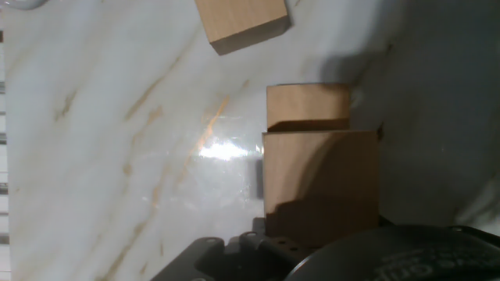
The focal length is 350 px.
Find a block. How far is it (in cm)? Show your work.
Location: (308, 106)
Edges: (267, 108), (348, 106)
Span in pixels = sqrt((348 - 267)**2 + (108 - 106)**2) = 81 px
Real span ~ 5.5 cm
Distance = focal length * real span / span in pixels = 350 * 5.5 / 81 = 23.8 cm
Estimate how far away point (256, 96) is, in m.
0.304
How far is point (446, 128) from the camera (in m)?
0.300
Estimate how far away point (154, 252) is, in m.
0.314
